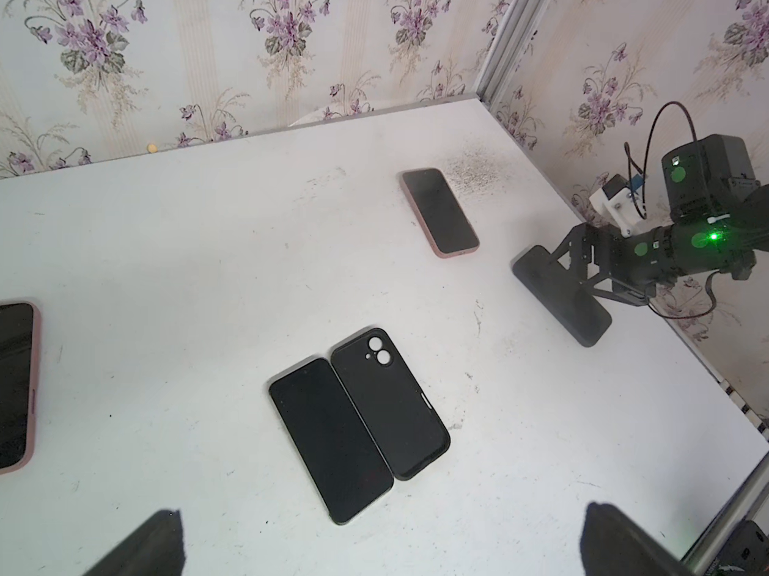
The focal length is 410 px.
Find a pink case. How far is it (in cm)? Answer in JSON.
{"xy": [29, 449], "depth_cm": 34.9}
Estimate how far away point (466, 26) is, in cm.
72.5
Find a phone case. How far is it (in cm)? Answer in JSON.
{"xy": [404, 424], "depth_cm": 44.4}
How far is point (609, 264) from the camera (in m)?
0.493
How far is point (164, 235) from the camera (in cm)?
48.7
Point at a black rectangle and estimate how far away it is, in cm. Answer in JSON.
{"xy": [323, 421], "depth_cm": 42.3}
